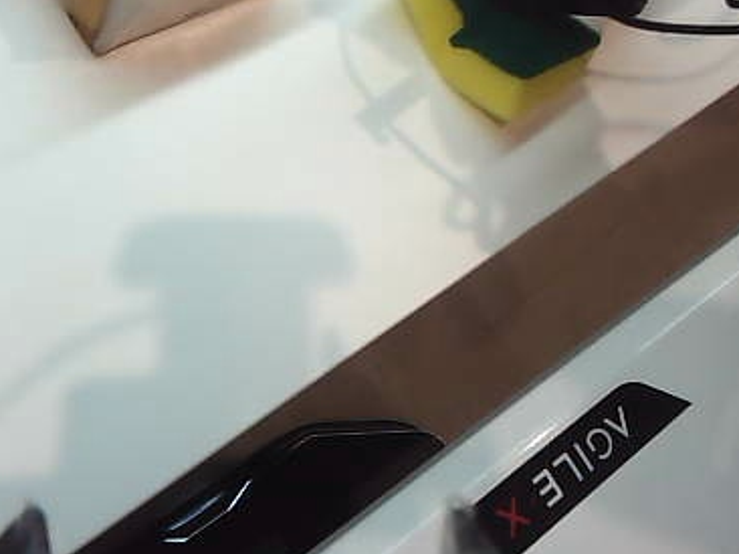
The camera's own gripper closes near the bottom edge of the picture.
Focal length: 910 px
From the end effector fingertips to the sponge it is 15 inches.
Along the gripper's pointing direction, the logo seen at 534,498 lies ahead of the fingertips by 8 inches.
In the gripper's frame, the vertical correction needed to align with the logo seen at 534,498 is 9 inches down.
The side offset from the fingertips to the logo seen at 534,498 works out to 4 inches right.
